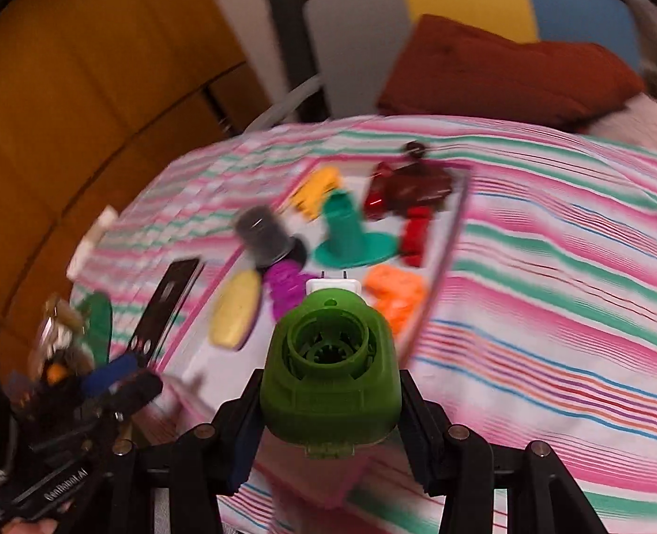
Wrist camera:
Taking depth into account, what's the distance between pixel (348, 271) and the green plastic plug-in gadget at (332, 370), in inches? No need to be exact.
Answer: Approximately 6 inches.
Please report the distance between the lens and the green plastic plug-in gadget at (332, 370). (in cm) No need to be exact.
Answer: Approximately 8 centimeters.
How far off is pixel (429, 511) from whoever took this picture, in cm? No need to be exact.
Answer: Roughly 11 centimeters.
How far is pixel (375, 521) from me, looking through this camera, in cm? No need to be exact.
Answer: 12 centimeters, roughly.
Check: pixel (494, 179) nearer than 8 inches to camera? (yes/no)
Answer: no
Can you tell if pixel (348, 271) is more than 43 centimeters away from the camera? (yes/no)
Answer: no
